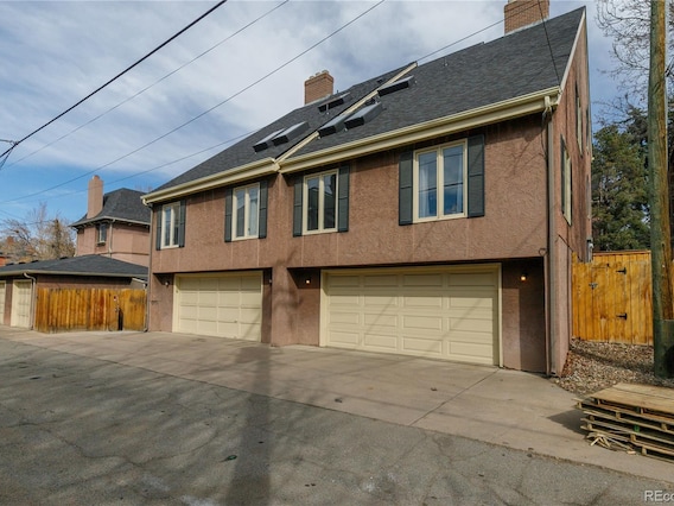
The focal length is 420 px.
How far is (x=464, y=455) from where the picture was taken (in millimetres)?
4205

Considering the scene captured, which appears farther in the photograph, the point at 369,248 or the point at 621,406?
the point at 369,248

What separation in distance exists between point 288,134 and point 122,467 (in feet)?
36.9

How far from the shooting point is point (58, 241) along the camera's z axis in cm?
4016

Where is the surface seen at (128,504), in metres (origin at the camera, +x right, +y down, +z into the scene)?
(-1.63, 1.97, 3.30)

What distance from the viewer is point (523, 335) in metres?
8.13

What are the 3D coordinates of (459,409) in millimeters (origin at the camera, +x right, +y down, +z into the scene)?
(1682, 2132, 5700)

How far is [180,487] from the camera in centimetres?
359

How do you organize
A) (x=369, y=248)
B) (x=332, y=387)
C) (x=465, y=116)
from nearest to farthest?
(x=332, y=387) → (x=465, y=116) → (x=369, y=248)

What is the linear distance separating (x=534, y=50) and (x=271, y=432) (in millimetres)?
10825

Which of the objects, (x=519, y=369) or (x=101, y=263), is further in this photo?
(x=101, y=263)

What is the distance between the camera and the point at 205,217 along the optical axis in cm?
1406

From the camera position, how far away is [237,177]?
41.7 feet

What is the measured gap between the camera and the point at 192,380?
25.1 feet

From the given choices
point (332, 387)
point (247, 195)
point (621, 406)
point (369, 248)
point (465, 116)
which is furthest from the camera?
point (247, 195)

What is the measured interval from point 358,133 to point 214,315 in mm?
7834

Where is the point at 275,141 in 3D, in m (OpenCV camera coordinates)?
(-2.00, -3.64, 13.72)

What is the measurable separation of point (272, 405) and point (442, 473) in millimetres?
2902

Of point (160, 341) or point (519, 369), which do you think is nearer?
point (519, 369)

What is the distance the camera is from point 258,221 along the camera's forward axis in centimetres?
1235

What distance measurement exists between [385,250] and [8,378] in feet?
26.0

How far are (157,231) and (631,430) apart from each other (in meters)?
15.5

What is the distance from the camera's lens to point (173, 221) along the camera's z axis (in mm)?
15391
